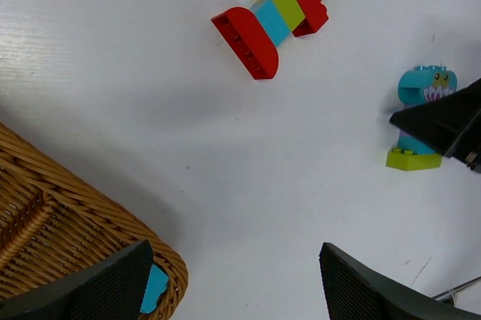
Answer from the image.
### To move the lime-green brick near (400, 159) farther from the frame's centre, would a right or left pan of the camera help?
Left

### Suppose someone nudged the lime-green brick near (400, 159) closer to the gripper. In the camera's view, would it shift left or right?
Left

